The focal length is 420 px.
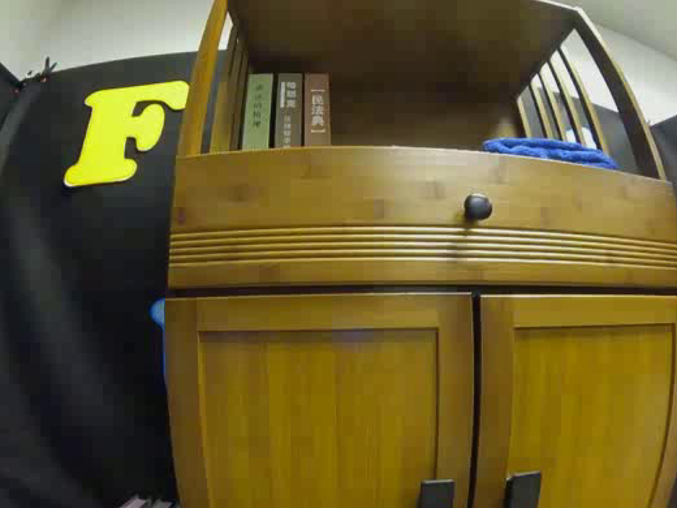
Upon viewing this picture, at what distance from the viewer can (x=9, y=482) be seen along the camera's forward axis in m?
0.58

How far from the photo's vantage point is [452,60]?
0.74 m

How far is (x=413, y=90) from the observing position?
33.74 inches

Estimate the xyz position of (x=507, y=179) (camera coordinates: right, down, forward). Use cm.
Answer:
(16.8, -9.1, 39.2)

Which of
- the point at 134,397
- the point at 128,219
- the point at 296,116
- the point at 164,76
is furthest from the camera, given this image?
the point at 164,76

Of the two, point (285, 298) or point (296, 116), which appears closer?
point (285, 298)

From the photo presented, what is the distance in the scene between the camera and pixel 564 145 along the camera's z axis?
490 millimetres

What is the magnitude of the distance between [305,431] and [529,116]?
2.822 feet

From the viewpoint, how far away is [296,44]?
695mm

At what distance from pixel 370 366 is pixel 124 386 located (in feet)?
2.06

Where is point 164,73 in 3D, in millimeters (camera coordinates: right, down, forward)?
(-430, -547, 916)

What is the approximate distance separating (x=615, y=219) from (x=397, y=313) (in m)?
0.27

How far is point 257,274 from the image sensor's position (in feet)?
1.18

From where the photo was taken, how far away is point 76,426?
68.5cm

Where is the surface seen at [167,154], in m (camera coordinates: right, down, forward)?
(-0.371, -0.264, 0.848)

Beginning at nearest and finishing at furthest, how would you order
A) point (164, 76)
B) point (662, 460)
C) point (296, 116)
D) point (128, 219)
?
point (662, 460) < point (296, 116) < point (128, 219) < point (164, 76)

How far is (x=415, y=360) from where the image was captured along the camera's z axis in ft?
1.15

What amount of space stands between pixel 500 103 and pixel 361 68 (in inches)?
13.03

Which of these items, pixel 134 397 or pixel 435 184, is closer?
pixel 435 184

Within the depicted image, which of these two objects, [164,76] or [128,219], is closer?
[128,219]

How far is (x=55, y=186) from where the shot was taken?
788mm

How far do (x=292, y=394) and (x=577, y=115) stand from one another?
2.249ft

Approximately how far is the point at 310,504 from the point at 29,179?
97.3cm
